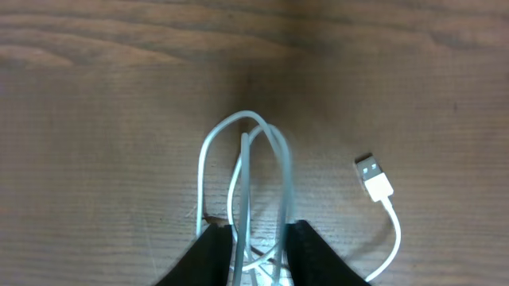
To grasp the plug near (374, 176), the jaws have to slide right.
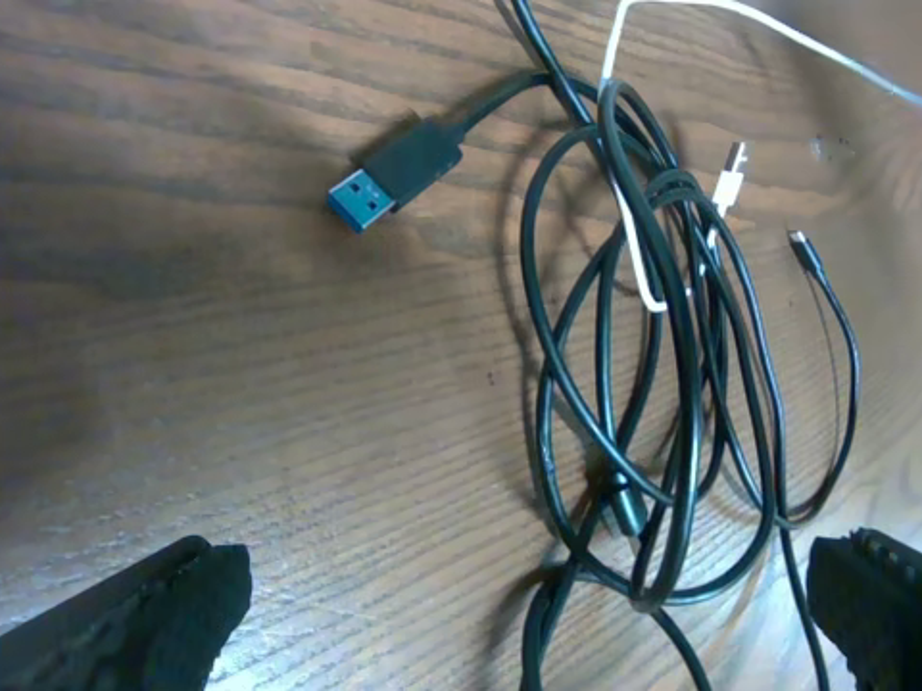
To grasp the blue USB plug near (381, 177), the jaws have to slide left.
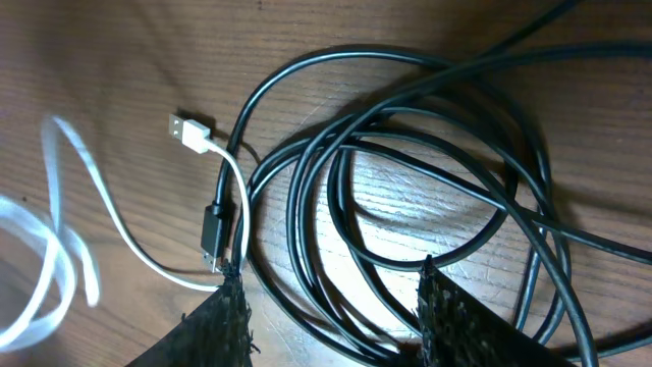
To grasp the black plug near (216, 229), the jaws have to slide left.
